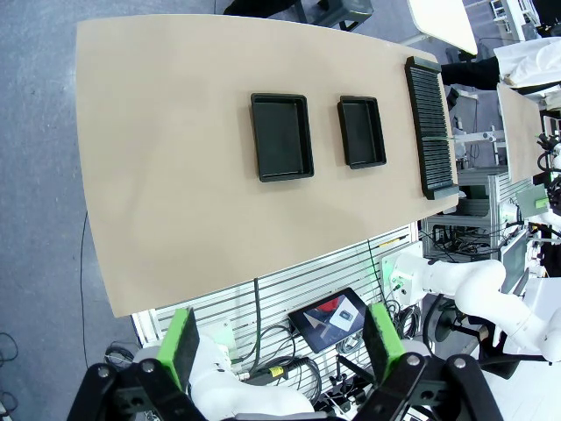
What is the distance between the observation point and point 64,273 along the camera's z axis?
122.1cm

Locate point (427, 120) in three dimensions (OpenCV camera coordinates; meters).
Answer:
(0.502, -0.318, 0.933)

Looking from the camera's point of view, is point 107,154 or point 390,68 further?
point 390,68

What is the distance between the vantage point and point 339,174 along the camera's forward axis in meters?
0.830

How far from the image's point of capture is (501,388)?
6.848ft

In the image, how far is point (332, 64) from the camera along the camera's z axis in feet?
2.657

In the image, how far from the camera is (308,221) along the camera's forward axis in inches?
30.66

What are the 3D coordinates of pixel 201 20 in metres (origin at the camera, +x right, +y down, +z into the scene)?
(-0.164, -0.434, 0.595)

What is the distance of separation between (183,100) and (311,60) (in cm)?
37.9

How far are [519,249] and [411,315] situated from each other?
138.6 cm

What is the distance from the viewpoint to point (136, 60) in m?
0.530

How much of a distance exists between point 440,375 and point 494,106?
4.248 m

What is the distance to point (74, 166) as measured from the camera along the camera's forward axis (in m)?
1.226

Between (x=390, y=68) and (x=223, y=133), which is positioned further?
(x=390, y=68)

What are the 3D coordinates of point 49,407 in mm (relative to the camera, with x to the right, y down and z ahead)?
(-1182, 996, 1128)

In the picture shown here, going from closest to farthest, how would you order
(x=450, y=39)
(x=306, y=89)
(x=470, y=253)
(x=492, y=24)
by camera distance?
(x=306, y=89)
(x=450, y=39)
(x=470, y=253)
(x=492, y=24)

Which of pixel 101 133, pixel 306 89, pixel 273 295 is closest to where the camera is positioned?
pixel 101 133

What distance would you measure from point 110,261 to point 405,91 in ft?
3.310

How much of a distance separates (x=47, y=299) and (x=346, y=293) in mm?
1308

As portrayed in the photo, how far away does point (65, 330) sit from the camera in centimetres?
121.7

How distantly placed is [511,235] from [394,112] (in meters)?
1.455

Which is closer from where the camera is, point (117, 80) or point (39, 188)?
point (117, 80)

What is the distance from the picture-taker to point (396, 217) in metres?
0.972
